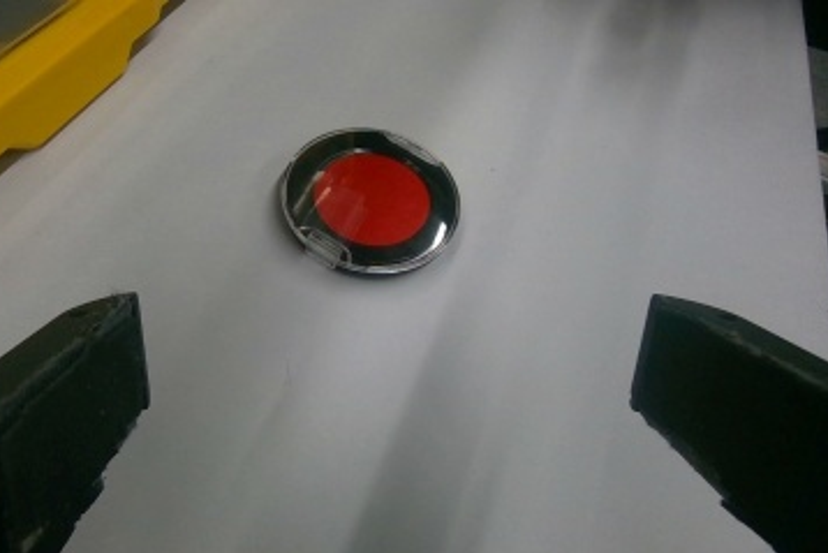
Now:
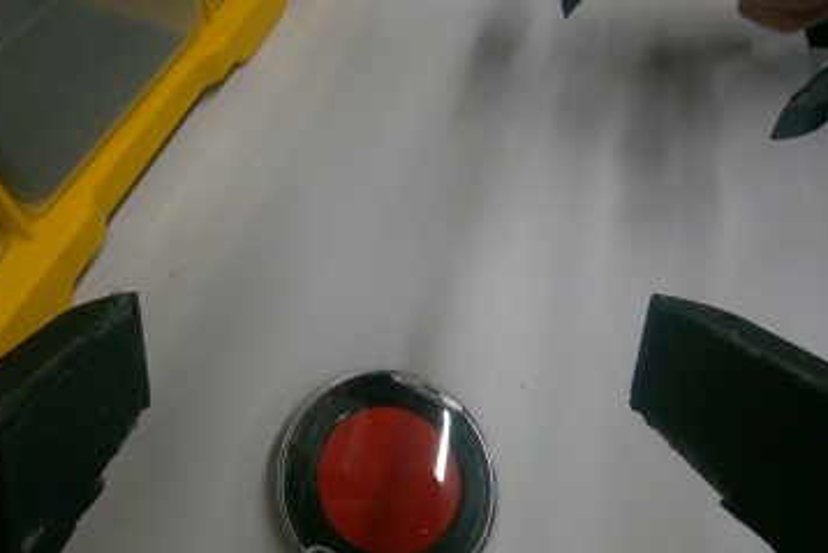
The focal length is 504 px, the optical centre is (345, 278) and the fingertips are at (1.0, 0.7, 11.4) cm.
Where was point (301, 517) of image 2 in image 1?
[299, 215]
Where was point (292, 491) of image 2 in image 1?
[291, 203]
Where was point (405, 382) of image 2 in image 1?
[395, 141]
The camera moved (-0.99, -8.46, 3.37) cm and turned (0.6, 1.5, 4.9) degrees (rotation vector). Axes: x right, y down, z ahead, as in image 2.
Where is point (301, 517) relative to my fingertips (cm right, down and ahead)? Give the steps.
Match in image 1: (299, 215)
Lens distortion: small
Without the rotation = (299, 215) rotated by (-0.6, -1.5, -4.9) degrees = (281, 225)
Parallax in y = 225 - 517 = -292 px
Pixels from centre = 225 - 278 = -53 px
Depth = (focal length * move down - pixels from centre * move ahead) / parallax = (504 * (-8.46) - (-53) * 3.37) / (-292) = (-4263.84 - (-178.61)) / (-292) = -4085.23 / (-292) = 14.0 cm
Right of the camera = (x - centre x) * depth / focal length = (301 - 345) * 14.0 / 504 = -1.2 cm
Down from the camera = (y - centre y) * depth / focal length = (517 - 278) * 14.0 / 504 = 6.6 cm
From the fingertips = (right, down, depth) - fingertips = (-1.2, 6.6, 14.0) - (1.0, 0.7, 11.4) = (-2.2, 5.9, 2.6) cm
Would closing now pinch that exact spot? no
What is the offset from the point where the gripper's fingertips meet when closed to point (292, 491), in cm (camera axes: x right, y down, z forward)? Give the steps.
Match in image 1: (291, 203)
Lens distortion: small
Without the rotation = (291, 203) rotated by (-0.6, -1.5, -4.9) degrees = (272, 214)
Parallax in y = 214 - 491 = -277 px
Pixels from centre = 214 - 278 = -64 px
Depth = (focal length * move down - pixels from centre * move ahead) / parallax = (504 * (-8.46) - (-64) * 3.37) / (-277) = (-4263.84 - (-215.68)) / (-277) = -4048.16 / (-277) = 14.6 cm
Right of the camera = (x - centre x) * depth / focal length = (292 - 345) * 14.6 / 504 = -1.5 cm
Down from the camera = (y - centre y) * depth / focal length = (491 - 278) * 14.6 / 504 = 6.2 cm
From the fingertips = (right, down, depth) - fingertips = (-1.5, 6.2, 14.6) - (1.0, 0.7, 11.4) = (-2.5, 5.5, 3.2) cm
Would closing now pinch that exact spot? no
